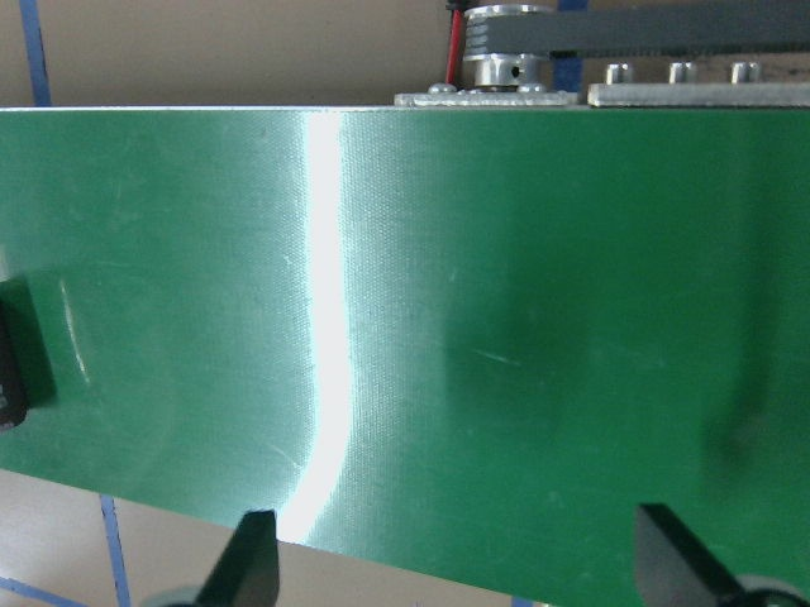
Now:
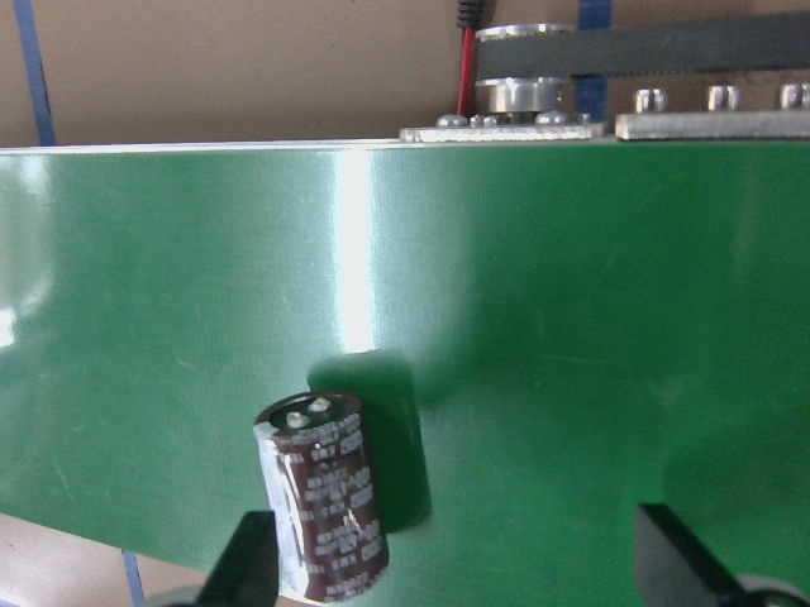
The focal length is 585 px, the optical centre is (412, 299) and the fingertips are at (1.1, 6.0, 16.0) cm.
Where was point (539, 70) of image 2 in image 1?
[521, 47]
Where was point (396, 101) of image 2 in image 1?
[390, 76]
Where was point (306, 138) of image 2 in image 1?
[307, 104]
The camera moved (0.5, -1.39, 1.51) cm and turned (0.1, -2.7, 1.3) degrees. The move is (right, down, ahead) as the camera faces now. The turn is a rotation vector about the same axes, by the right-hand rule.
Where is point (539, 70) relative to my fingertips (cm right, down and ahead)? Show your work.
Same point in image 1: (521, 47)
Lens distortion: small
Corrected for the turn = (521, 47) rotated by (-0.1, 2.7, -1.3) degrees = (544, 43)
Parallax in y = 43 - 70 = -27 px
Pixels from centre = 43 - 299 = -256 px
Depth = (focal length * move down - pixels from centre * move ahead) / parallax = (585 * (-1.39) - (-256) * 1.51) / (-27) = (-813.15 - (-386.56)) / (-27) = -426.59 / (-27) = 15.8 cm
Right of the camera = (x - centre x) * depth / focal length = (539 - 412) * 15.8 / 585 = 3.4 cm
Down from the camera = (y - centre y) * depth / focal length = (70 - 299) * 15.8 / 585 = -6.2 cm
Offset = (right, down, depth) - fingertips = (3.4, -6.2, 15.8) - (1.1, 6.0, 16.0) = (2.3, -12.2, -0.2) cm
Between the fingers? no
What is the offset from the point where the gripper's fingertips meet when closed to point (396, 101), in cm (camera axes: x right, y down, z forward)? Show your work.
Same point in image 1: (390, 76)
Lens distortion: small
Corrected for the turn = (390, 76) rotated by (-0.1, 2.7, -1.3) degrees = (413, 78)
Parallax in y = 78 - 101 = -23 px
Pixels from centre = 78 - 299 = -221 px
Depth = (focal length * move down - pixels from centre * move ahead) / parallax = (585 * (-1.39) - (-221) * 1.51) / (-23) = (-813.15 - (-333.71)) / (-23) = -479.44 / (-23) = 20.8 cm
Right of the camera = (x - centre x) * depth / focal length = (396 - 412) * 20.8 / 585 = -0.6 cm
Down from the camera = (y - centre y) * depth / focal length = (101 - 299) * 20.8 / 585 = -7.0 cm
Offset = (right, down, depth) - fingertips = (-0.6, -7.0, 20.8) - (1.1, 6.0, 16.0) = (-1.7, -13.0, 4.8) cm
Between the fingers? no
